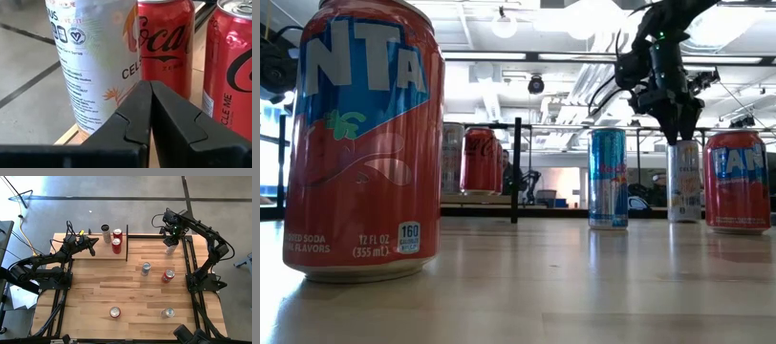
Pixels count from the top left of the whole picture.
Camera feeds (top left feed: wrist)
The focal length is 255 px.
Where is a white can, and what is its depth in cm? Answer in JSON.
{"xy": [91, 46], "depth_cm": 14.8}
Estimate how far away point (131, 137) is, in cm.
6.1
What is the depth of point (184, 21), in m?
0.212
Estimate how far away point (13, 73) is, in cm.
200.2
